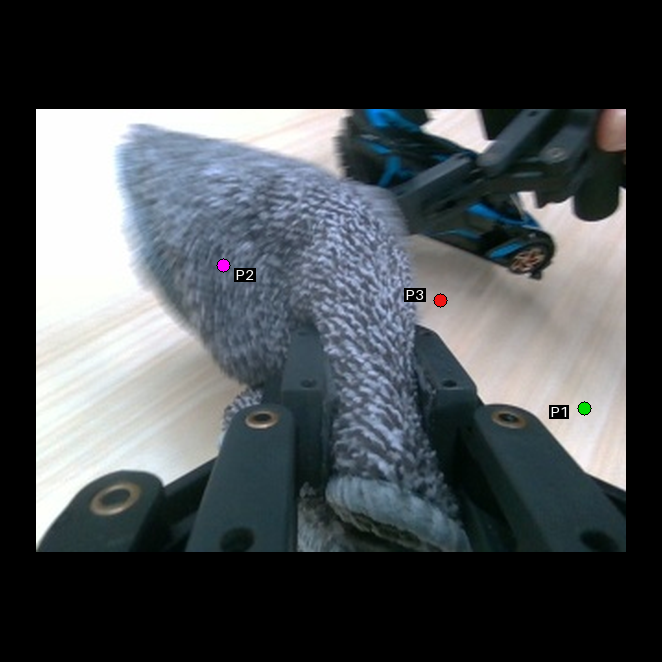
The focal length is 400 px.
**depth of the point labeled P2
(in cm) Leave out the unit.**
10.1

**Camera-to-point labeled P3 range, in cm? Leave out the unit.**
24.9

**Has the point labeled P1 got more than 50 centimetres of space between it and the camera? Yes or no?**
No.

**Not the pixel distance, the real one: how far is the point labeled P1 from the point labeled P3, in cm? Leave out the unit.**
10.1

